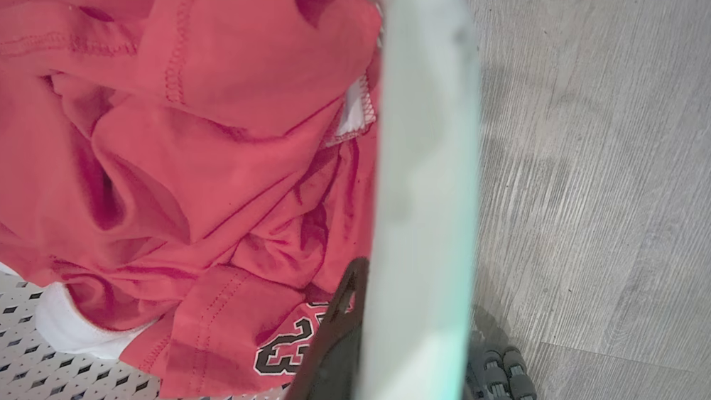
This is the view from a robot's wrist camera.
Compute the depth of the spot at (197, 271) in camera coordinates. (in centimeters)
17.9 cm
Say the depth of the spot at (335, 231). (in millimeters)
178 mm
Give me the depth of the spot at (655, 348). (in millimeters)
372 mm
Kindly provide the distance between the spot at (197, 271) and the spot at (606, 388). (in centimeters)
47.5 cm
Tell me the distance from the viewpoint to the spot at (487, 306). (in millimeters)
395 mm
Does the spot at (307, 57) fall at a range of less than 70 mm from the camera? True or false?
false
